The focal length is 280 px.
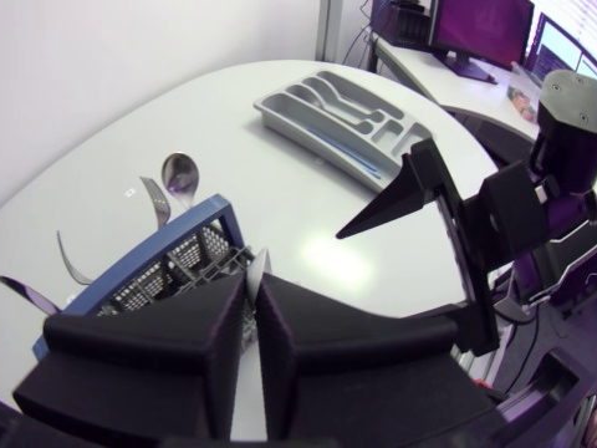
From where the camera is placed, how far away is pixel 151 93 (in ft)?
2.125

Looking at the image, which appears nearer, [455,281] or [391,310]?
[391,310]

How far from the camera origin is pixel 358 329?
0.162 ft

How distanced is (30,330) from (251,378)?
1.235ft

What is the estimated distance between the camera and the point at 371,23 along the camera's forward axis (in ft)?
3.668

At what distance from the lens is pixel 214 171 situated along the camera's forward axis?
514 mm

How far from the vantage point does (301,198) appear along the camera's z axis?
499 mm

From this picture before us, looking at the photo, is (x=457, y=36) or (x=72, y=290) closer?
(x=72, y=290)

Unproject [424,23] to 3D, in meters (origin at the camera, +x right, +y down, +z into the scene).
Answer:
(0.642, -0.898, 0.974)

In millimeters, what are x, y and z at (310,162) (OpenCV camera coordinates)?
(25, -122, 554)

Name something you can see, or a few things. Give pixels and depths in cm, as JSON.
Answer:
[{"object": "grey organizer", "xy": [355, 110], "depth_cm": 65.2}]

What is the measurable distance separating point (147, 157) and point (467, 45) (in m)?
1.309

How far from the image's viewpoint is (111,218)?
426 mm

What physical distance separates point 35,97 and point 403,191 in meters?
0.708

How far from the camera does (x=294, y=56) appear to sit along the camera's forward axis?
108.6cm

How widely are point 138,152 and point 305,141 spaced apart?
1.181ft

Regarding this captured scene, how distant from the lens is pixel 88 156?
50.6cm

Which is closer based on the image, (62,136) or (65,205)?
(65,205)
